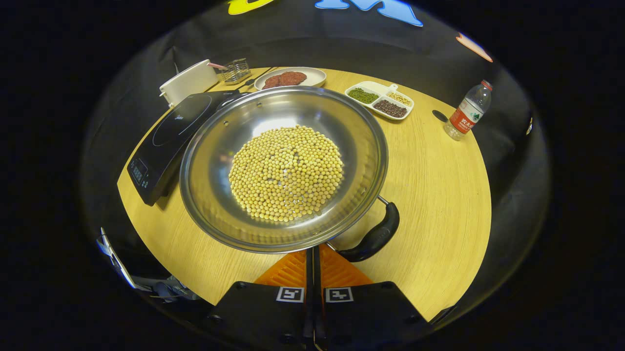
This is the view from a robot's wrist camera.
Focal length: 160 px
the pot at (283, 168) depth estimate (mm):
193
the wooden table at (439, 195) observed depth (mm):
211
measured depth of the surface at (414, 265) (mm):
162
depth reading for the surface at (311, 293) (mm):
68
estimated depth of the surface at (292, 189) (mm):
180
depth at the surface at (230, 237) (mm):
116
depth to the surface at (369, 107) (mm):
299
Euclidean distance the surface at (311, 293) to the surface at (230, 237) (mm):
89
